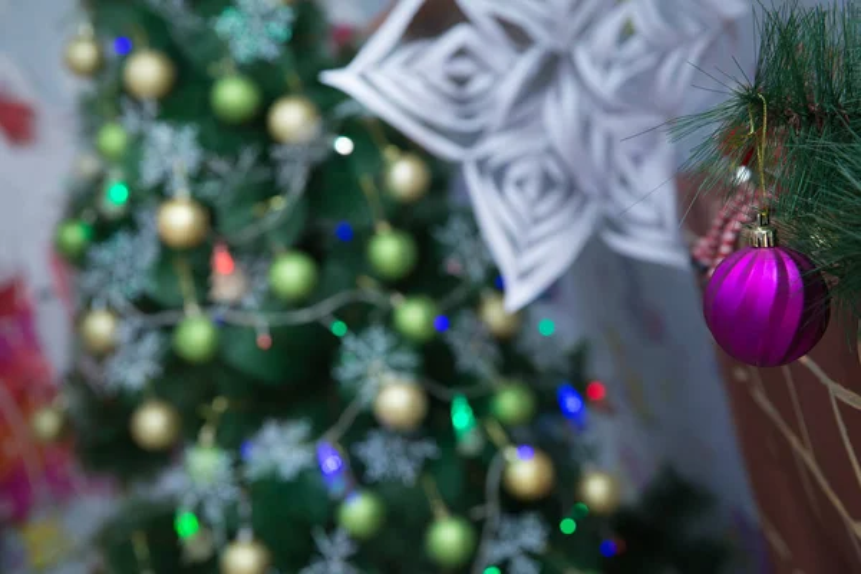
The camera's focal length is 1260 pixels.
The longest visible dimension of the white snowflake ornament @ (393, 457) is 0.1 metres.
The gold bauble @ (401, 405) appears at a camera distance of 1.4 metres.
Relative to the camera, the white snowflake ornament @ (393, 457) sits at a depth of 1.4 metres.
